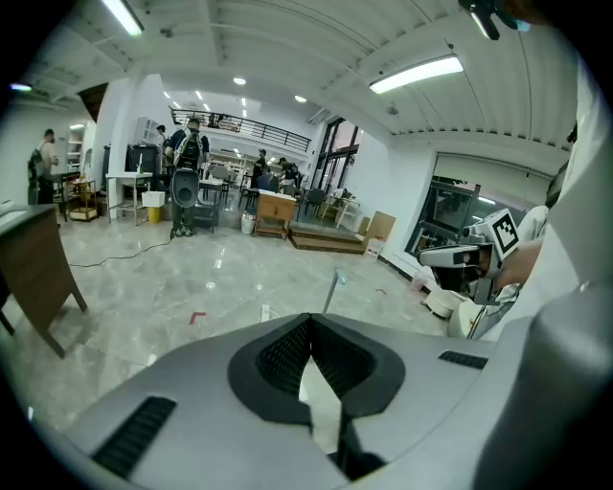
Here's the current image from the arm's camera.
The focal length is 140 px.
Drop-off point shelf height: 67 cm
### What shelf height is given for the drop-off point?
The drop-off point's shelf height is given as 67 cm.

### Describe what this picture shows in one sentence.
A wide-angle view over a grey gripper with black jaws shows a bright indoor workspace with a shiny tiled floor, desks, several people and a balcony railing in the background.

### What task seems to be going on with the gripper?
Holding a pale object in its jaws

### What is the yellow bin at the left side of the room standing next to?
The yellow bin is next to a white table.

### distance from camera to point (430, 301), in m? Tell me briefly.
Around 1.60 m.

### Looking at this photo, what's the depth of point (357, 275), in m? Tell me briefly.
Roughly 2.05 m.

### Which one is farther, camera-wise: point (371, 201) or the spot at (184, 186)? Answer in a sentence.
It's point (371, 201).

